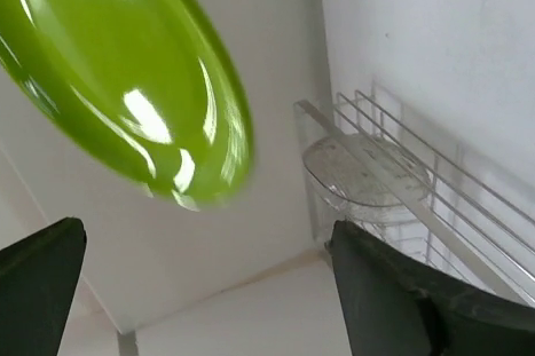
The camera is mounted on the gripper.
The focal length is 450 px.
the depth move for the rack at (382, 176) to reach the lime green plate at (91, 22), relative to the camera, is closer
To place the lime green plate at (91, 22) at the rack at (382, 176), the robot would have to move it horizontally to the right in the image.
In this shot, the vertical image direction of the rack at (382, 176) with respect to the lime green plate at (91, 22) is down.
